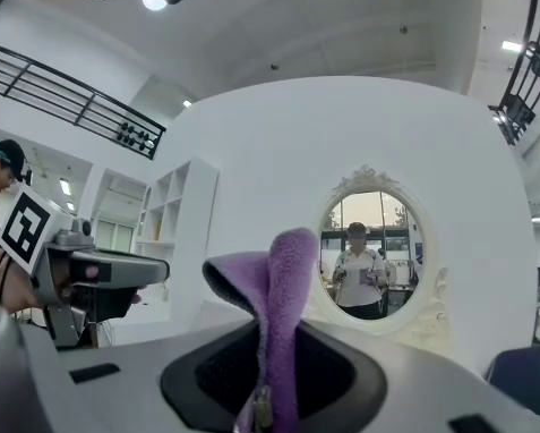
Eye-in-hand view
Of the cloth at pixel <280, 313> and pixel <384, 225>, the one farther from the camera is pixel <384, 225>.
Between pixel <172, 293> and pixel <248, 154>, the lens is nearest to pixel <172, 293>.
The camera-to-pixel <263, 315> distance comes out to 9 cm.
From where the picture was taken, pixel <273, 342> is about 8 cm away.
